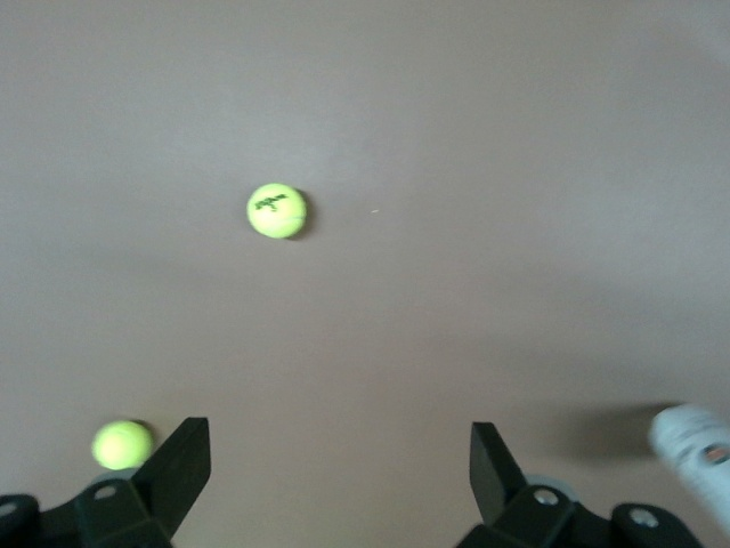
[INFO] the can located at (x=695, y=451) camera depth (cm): 47.9
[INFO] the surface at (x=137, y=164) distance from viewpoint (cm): 61.4
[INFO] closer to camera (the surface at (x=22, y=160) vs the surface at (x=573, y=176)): surface at (x=573, y=176)
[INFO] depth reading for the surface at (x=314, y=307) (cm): 60.7
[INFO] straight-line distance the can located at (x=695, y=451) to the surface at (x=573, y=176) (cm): 33.7
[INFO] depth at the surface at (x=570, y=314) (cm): 56.2
